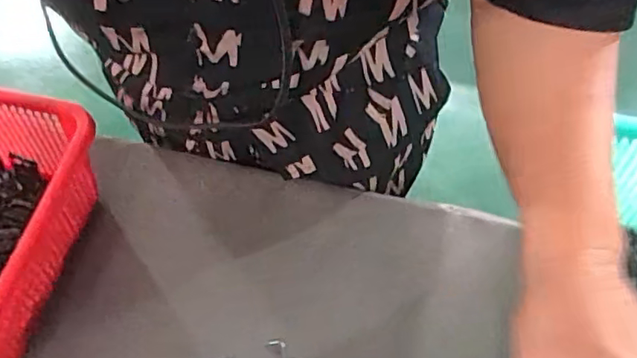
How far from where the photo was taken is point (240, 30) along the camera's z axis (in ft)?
0.995

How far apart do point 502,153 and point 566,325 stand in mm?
115

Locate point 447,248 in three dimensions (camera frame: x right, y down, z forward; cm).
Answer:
(12.1, 6.6, 52.1)

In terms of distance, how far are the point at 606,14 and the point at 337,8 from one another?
0.147 meters

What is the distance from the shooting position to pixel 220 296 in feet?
1.691

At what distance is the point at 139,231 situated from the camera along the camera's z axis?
1.772ft

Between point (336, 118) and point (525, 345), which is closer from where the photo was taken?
point (525, 345)

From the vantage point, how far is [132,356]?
0.478 meters

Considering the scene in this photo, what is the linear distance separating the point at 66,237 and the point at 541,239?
40.5 cm

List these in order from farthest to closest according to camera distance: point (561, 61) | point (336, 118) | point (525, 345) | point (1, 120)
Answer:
point (1, 120) > point (336, 118) > point (561, 61) > point (525, 345)

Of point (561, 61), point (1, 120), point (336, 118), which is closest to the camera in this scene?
point (561, 61)

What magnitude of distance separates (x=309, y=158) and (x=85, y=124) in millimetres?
194

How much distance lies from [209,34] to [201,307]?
0.927 feet

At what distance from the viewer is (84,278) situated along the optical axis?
513mm

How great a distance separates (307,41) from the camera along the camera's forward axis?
12.04 inches

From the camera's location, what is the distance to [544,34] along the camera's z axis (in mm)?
314

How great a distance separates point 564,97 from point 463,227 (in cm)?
23.8

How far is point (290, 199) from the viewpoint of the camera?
56.5 cm

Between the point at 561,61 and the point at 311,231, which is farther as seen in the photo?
the point at 311,231

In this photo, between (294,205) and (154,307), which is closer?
(154,307)

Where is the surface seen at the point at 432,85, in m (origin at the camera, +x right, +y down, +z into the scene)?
(0.107, -0.088, 0.528)

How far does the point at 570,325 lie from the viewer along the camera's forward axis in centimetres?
26.1

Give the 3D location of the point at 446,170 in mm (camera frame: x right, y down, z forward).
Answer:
(218, -14, 956)
